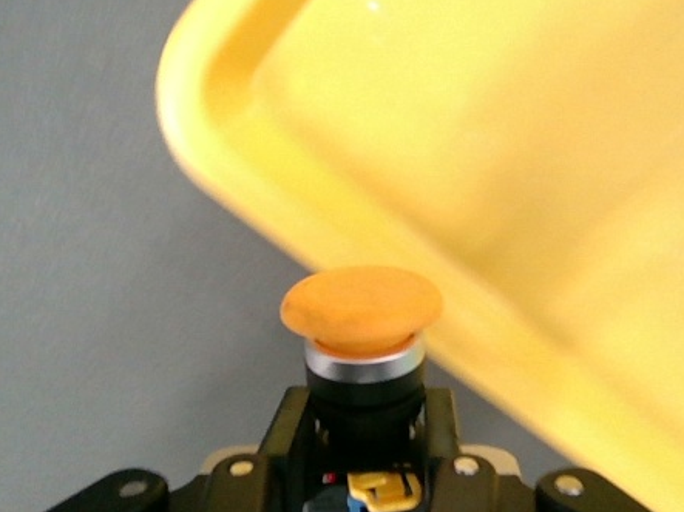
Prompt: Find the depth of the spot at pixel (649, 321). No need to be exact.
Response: approx. 25 cm

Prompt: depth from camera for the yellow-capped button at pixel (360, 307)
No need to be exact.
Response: approx. 14 cm

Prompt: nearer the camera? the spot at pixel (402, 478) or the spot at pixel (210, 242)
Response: the spot at pixel (402, 478)

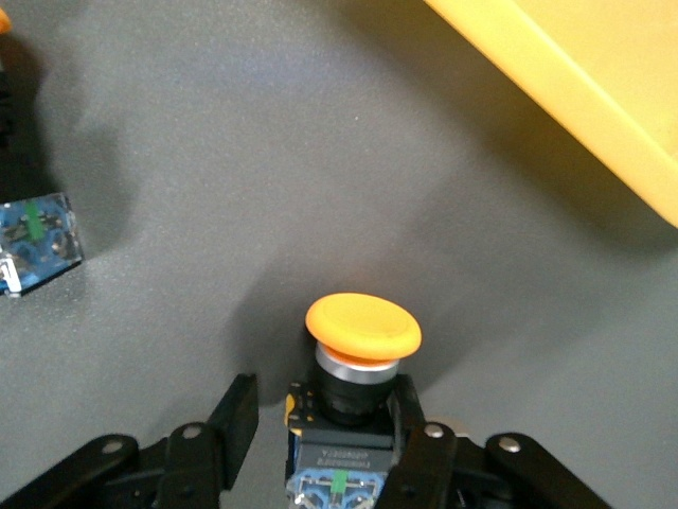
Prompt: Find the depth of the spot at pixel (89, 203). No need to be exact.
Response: approx. 14 cm

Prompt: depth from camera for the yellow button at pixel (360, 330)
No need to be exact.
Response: approx. 13 cm

